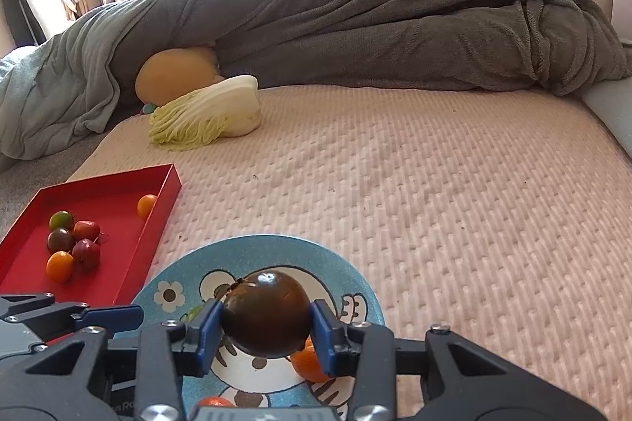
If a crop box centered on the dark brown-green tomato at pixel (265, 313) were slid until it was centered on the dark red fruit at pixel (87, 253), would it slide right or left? left
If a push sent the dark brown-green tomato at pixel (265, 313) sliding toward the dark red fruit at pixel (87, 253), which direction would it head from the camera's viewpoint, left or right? left
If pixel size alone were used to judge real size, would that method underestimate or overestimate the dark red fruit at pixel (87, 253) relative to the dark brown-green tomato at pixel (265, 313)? underestimate
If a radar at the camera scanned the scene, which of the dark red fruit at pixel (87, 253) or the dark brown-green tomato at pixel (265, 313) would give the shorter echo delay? the dark brown-green tomato
